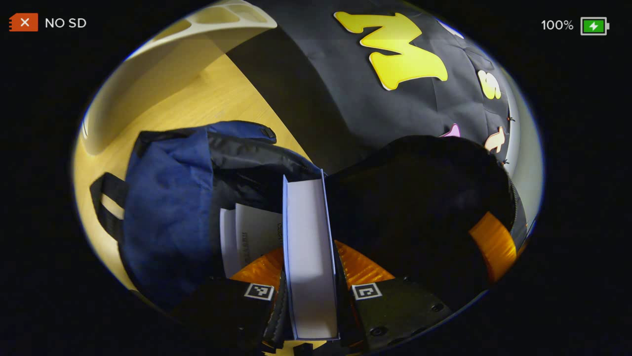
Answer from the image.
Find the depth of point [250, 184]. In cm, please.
22.8 centimeters.
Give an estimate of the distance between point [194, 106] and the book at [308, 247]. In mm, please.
318 millimeters.
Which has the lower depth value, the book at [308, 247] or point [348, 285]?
Point [348, 285].
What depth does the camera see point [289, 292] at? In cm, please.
8.1 centimeters.
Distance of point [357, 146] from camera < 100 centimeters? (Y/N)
Y.
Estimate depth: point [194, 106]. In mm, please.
197 millimeters.
